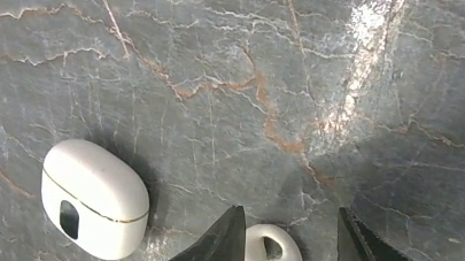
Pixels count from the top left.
1. Is the white charging case more than 4 centimetres in width?
yes
